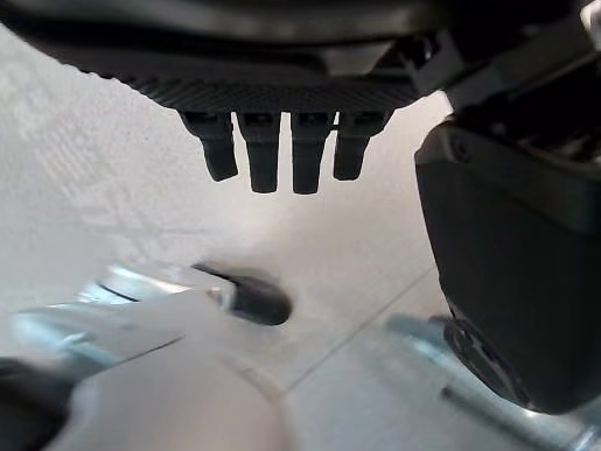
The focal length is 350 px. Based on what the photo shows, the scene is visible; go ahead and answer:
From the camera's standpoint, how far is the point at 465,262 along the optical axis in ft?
0.246

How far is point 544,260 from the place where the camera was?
0.187 ft

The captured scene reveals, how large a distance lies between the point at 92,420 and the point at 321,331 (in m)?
0.470

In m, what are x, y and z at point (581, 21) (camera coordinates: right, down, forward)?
(0.040, -0.029, 0.051)

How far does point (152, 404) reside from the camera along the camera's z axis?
0.695ft

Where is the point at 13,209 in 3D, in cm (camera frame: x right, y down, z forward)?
(-49.2, -2.8, 60.2)

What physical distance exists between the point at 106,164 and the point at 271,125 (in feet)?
2.004

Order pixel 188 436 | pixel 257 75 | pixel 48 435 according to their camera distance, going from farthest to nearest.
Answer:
1. pixel 188 436
2. pixel 48 435
3. pixel 257 75

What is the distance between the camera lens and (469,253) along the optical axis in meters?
0.073

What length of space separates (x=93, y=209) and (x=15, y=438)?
1.783 ft

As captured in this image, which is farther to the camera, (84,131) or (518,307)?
(84,131)

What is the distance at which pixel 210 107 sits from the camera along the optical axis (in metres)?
0.082

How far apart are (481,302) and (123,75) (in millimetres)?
83

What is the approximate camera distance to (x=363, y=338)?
2.031 ft

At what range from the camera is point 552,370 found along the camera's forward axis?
0.211 feet

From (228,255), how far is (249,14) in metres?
0.582

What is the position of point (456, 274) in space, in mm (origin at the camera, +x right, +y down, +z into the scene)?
(35, 11, 80)

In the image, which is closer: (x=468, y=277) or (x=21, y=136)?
(x=468, y=277)

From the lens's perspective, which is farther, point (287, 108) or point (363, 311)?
point (363, 311)

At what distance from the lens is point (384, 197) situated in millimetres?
651

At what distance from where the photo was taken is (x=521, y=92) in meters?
0.056

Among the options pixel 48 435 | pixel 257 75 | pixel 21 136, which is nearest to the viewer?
pixel 257 75

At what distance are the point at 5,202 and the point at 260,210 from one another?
43.5 centimetres
